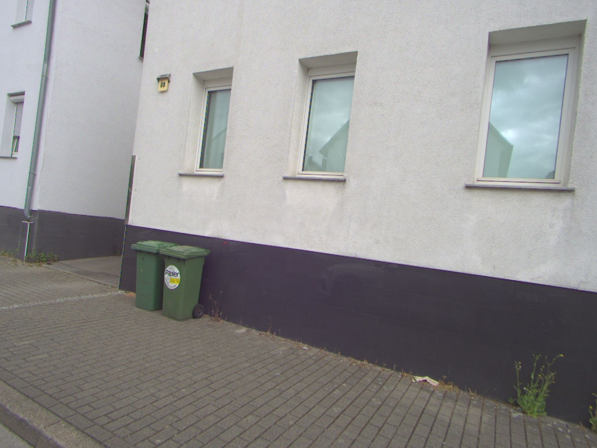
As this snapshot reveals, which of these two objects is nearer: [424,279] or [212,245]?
[424,279]

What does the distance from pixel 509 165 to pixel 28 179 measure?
877 cm

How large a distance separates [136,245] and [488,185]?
4.99 meters

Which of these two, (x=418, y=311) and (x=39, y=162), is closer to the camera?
(x=418, y=311)

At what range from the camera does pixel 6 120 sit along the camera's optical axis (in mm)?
8410

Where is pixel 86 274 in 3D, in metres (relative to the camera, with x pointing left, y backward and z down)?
(4.14, -7.05, 0.94)

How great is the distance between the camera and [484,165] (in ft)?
13.3

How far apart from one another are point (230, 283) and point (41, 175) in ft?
17.6

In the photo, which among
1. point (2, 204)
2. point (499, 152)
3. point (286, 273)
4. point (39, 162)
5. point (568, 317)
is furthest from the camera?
point (2, 204)

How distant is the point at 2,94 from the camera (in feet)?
27.6

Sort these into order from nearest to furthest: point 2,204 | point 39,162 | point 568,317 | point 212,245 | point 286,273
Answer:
point 568,317
point 286,273
point 212,245
point 39,162
point 2,204

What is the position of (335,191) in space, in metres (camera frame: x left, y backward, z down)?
(-0.43, -4.47, -0.36)

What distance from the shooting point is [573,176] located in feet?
11.4

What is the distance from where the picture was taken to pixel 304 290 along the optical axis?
4.50 m

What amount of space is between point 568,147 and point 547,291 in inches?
53.7

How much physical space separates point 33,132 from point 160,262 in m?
5.18

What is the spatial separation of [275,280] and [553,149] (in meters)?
3.25

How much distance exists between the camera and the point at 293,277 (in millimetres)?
4602

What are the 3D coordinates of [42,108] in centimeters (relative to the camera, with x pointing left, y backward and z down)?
(530, -752, -230)

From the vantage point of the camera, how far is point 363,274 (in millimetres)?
4198

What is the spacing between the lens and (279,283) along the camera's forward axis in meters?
4.66

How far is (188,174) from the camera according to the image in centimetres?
566

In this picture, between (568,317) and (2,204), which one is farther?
(2,204)
